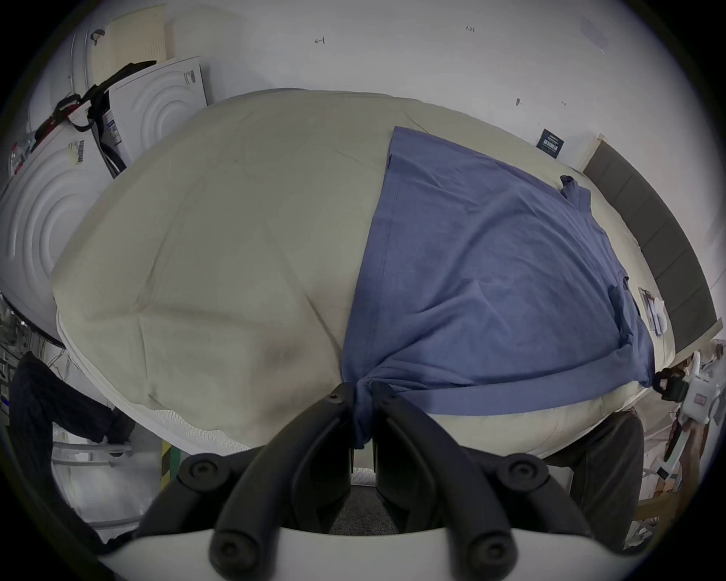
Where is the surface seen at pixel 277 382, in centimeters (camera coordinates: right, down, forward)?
(-5.8, 6.1, 12.9)

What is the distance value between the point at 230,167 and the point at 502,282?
15.53 inches

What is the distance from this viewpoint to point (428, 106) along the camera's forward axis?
0.61m

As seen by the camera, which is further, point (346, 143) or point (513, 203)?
point (346, 143)

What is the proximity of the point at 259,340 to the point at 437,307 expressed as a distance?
137 millimetres

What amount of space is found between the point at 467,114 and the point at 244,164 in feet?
3.54

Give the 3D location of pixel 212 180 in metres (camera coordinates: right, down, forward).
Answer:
(-0.220, -0.162, 0.237)

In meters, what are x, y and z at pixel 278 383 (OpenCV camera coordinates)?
(-0.057, 0.062, 0.129)

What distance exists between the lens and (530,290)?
185mm

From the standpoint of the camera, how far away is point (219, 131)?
345mm

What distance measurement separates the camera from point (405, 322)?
157 mm

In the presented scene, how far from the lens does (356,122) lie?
14.54 inches

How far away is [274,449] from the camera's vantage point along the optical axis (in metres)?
0.05

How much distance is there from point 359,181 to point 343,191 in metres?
0.03

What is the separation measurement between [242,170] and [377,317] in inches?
11.16

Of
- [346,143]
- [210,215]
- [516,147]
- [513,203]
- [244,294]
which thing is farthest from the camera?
[516,147]

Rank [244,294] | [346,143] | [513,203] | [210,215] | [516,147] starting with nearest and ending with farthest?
1. [244,294]
2. [210,215]
3. [513,203]
4. [346,143]
5. [516,147]

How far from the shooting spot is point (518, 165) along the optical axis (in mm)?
387

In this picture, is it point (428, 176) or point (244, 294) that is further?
point (428, 176)

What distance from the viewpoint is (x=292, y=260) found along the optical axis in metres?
0.18

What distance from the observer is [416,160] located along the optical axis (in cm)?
29.2

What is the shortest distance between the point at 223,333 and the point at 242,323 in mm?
18

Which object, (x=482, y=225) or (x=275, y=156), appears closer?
(x=482, y=225)
